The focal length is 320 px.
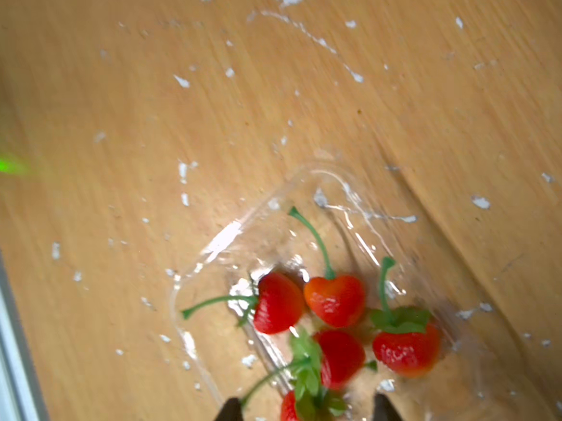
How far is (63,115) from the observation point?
238 mm

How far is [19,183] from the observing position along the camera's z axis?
9.82 inches

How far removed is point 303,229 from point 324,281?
2.8 centimetres

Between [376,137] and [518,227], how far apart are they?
0.232ft

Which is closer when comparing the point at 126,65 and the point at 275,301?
the point at 275,301

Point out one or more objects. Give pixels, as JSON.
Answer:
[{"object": "clear container", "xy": [221, 244]}]

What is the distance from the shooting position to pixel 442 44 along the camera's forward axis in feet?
0.488

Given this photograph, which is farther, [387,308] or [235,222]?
[235,222]

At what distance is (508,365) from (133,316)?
19.9cm

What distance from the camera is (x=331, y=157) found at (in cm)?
16.2

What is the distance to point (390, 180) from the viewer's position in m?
0.151

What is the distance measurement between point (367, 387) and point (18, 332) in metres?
0.247

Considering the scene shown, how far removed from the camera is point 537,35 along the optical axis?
0.443ft

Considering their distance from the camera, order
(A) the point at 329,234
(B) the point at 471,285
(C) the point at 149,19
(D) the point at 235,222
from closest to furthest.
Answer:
(B) the point at 471,285 < (A) the point at 329,234 < (D) the point at 235,222 < (C) the point at 149,19

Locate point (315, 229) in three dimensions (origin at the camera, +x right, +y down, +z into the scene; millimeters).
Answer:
(18, 10, 161)

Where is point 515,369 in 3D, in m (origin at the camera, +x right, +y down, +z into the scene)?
(0.096, 0.061, 0.125)

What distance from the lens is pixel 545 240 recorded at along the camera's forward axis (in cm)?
12.6

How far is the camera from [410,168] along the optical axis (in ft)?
0.486
